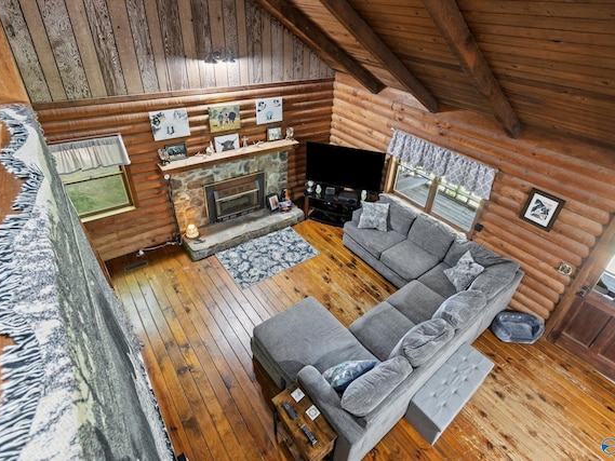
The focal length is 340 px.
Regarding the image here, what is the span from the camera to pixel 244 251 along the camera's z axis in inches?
235

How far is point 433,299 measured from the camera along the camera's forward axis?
4453mm

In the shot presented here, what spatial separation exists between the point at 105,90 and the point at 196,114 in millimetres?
1222

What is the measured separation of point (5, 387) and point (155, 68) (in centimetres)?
511

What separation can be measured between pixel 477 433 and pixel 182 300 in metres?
4.06

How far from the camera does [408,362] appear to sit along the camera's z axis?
10.4ft

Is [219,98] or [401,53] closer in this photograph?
[401,53]

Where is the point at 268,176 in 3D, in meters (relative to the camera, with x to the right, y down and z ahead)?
(-0.74, -1.05, 6.59)

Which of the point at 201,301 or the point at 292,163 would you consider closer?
the point at 201,301

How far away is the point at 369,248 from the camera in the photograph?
5556mm

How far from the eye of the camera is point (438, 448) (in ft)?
11.1

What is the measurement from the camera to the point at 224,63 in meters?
5.21

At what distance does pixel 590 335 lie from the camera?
163 inches

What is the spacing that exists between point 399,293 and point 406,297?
0.41 ft

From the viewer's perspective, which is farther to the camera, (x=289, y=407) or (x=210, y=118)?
(x=210, y=118)

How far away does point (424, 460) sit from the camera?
10.8 feet

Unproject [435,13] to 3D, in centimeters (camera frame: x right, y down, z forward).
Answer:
(98, -167, 256)

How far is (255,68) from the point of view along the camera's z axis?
553 cm

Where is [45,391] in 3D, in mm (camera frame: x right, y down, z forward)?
(-395, 244, 528)

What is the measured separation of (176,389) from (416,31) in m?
4.54

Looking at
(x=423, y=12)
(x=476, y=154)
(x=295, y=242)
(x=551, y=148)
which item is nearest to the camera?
(x=423, y=12)

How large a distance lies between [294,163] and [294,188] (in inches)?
22.5

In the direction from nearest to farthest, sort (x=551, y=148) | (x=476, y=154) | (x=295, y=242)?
(x=551, y=148), (x=476, y=154), (x=295, y=242)
